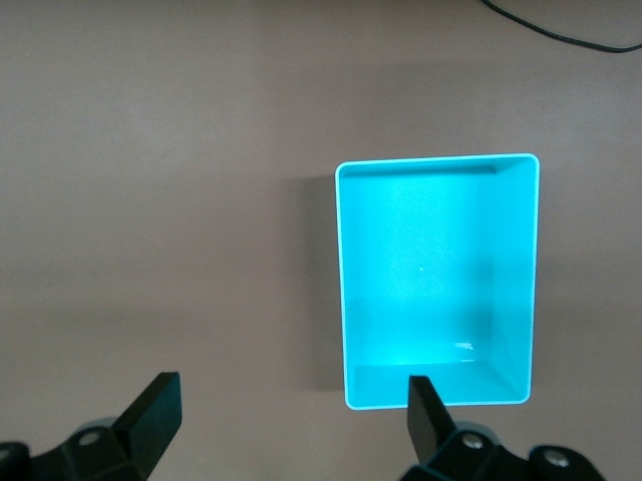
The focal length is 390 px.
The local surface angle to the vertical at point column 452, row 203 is 90 deg.
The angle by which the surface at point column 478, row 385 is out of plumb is 3 deg.
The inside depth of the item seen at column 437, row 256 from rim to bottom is 3.8 in.
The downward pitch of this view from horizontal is 81 deg.
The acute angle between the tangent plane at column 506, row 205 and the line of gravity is 4 deg.
